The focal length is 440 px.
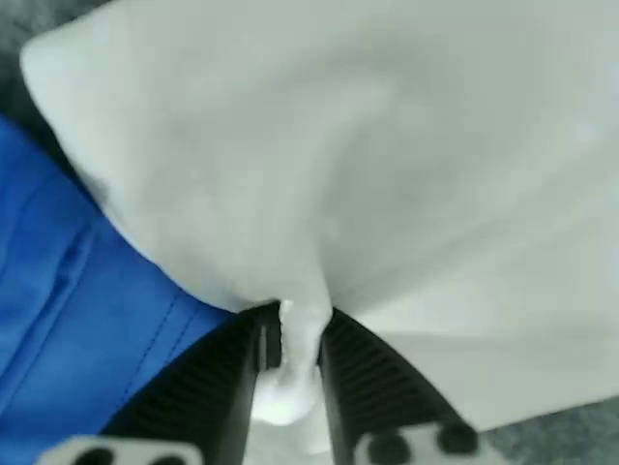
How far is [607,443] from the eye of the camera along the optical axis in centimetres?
16.1

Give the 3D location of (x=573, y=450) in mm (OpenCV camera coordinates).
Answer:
(99, 81, 162)

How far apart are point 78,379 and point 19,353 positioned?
0.016 m

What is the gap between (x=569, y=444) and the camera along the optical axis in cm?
16.0

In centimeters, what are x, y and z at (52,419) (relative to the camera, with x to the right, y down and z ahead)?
(-6.8, 4.9, 11.6)

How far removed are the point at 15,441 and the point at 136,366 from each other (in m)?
0.038

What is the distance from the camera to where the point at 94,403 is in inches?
4.58

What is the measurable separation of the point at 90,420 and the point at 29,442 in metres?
0.017

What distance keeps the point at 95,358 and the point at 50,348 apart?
0.035 ft

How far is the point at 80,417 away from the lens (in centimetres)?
11.7

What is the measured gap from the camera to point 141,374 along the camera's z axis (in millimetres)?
117

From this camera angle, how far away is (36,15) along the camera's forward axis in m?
0.076

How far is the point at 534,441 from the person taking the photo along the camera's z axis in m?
0.157

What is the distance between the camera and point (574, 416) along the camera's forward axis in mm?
153

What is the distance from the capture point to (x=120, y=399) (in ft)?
0.389

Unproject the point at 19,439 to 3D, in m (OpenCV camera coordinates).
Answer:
(-0.077, 0.055, 0.115)
